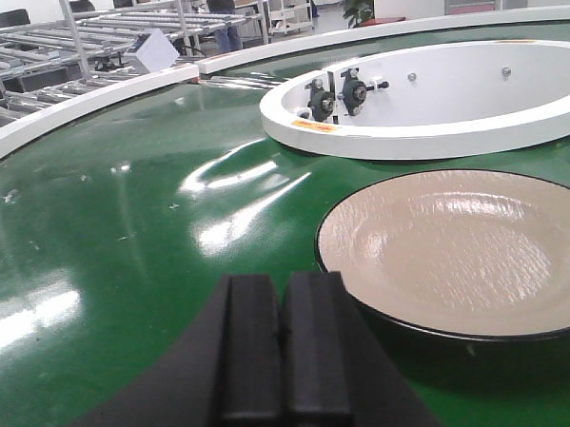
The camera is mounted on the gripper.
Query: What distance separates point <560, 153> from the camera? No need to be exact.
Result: About 55 centimeters
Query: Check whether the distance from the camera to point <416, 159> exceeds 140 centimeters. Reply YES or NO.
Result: NO
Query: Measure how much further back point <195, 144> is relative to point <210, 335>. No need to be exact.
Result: About 69 centimeters
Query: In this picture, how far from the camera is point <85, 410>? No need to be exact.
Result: About 31 centimeters
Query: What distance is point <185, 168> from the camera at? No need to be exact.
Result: About 69 centimeters
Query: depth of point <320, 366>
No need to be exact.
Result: About 9 centimeters
